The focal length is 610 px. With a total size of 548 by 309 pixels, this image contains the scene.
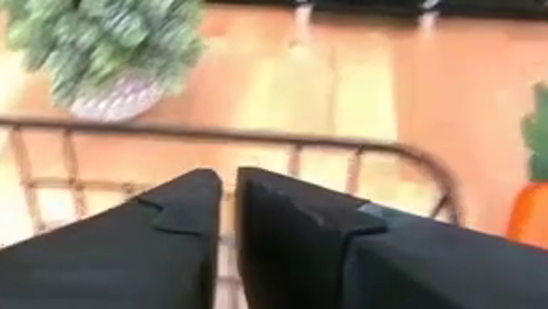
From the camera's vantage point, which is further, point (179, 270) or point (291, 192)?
point (291, 192)

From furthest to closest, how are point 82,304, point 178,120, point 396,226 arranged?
point 178,120 → point 396,226 → point 82,304

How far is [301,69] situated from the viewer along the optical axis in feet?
1.636

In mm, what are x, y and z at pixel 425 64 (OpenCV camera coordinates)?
(119, -73, 504)

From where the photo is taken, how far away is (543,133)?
15.34 inches

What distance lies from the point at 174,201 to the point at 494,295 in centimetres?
4.0

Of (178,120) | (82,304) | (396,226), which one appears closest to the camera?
(82,304)

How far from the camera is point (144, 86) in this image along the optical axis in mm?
396

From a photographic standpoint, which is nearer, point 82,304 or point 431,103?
point 82,304

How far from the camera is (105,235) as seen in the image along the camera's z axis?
0.064 m

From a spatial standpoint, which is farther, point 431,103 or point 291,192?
point 431,103

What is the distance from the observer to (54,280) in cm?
5.1

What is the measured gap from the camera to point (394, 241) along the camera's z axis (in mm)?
70

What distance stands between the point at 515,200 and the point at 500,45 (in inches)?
7.37

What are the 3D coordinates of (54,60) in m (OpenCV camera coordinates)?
(-0.140, -0.059, 0.365)

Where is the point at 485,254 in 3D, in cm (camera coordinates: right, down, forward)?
(2.1, 1.0, 6.8)

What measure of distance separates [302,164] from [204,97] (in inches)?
3.96

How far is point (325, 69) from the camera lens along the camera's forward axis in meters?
0.498

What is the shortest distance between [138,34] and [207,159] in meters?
0.113

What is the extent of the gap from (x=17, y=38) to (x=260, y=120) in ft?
0.607

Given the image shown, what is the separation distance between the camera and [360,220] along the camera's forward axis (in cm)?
7.6

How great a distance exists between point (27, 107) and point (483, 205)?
1.111ft

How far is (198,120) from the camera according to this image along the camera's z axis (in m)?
0.456
